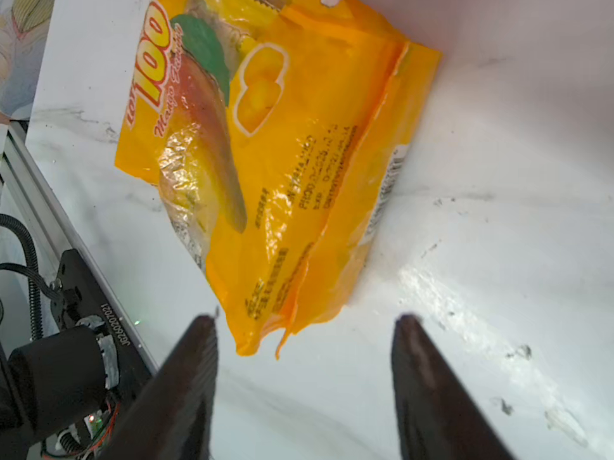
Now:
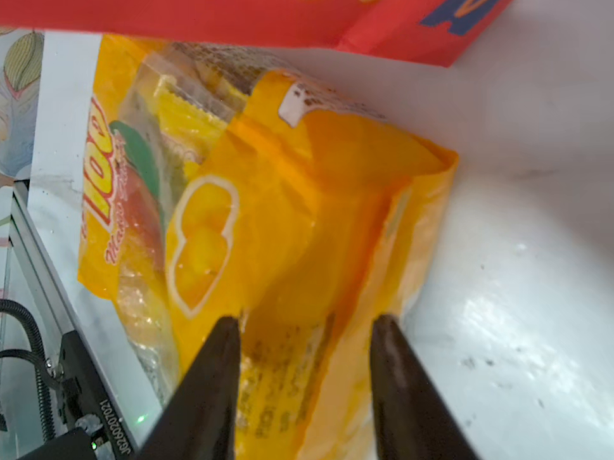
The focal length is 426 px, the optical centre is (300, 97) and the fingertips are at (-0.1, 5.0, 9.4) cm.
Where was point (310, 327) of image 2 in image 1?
[343, 127]
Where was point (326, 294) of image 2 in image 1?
[354, 107]
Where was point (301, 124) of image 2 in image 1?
[341, 3]
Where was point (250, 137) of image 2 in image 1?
[297, 18]
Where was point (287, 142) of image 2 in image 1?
[330, 14]
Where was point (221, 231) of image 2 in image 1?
[275, 80]
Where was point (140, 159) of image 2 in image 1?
[199, 42]
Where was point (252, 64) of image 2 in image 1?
out of view
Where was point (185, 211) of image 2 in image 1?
[247, 67]
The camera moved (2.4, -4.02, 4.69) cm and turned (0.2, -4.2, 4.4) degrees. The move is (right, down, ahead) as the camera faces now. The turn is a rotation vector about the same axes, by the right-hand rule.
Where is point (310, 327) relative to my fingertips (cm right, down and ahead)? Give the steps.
Same point in image 1: (343, 127)
Lens distortion: small
Corrected for the turn = (343, 127) rotated by (-0.2, 4.2, -4.4) degrees = (377, 124)
Parallax in y = 124 - 327 = -203 px
Pixels from centre = 124 - 97 = 27 px
Depth = (focal length * move down - pixels from centre * move ahead) / parallax = (426 * (-4.02) - 27 * 4.69) / (-203) = (-1712.52 - 126.63) / (-203) = -1839.15 / (-203) = 9.1 cm
Right of the camera ~ 0.2 cm
Down from the camera ~ 4.6 cm
Offset = (right, down, depth) - fingertips = (0.2, 4.6, 9.1) - (-0.1, 5.0, 9.4) = (0.3, -0.4, -0.3) cm
Would the fingertips close on that exact spot? yes
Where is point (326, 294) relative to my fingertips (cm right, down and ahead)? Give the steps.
Same point in image 1: (354, 107)
Lens distortion: small
Corrected for the turn = (354, 107) rotated by (-0.2, 4.2, -4.4) degrees = (387, 103)
Parallax in y = 103 - 294 = -191 px
Pixels from centre = 103 - 97 = 6 px
Depth = (focal length * move down - pixels from centre * move ahead) / parallax = (426 * (-4.02) - 6 * 4.69) / (-191) = (-1712.52 - 28.14) / (-191) = -1740.66 / (-191) = 9.1 cm
Right of the camera ~ 0.6 cm
Down from the camera ~ 4.0 cm
Offset = (right, down, depth) - fingertips = (0.6, 4.0, 9.1) - (-0.1, 5.0, 9.4) = (0.7, -1.0, -0.3) cm
Would the fingertips close on that exact spot? maybe
